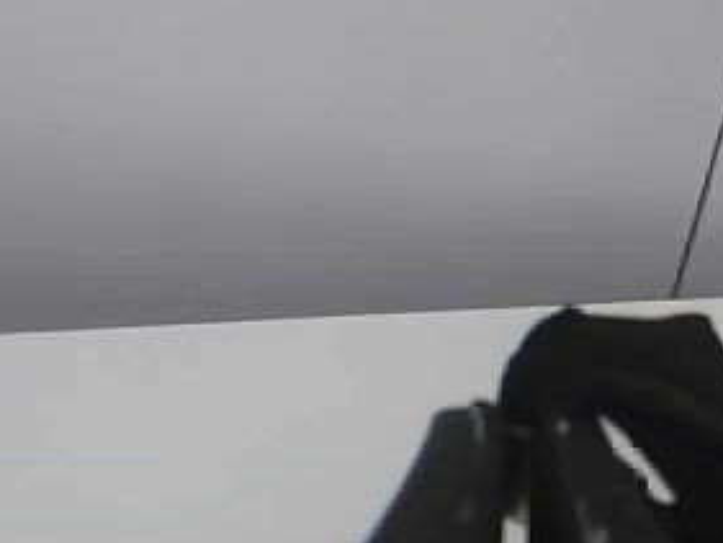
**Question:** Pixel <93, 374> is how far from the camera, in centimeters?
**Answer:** 56.3

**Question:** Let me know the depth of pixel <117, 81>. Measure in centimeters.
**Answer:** 60.3

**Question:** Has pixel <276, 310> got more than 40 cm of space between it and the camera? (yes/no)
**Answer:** yes

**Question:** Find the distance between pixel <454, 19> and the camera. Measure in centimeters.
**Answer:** 62.2

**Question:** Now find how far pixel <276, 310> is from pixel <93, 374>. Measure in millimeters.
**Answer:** 148

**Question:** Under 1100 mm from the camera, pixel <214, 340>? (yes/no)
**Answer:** yes

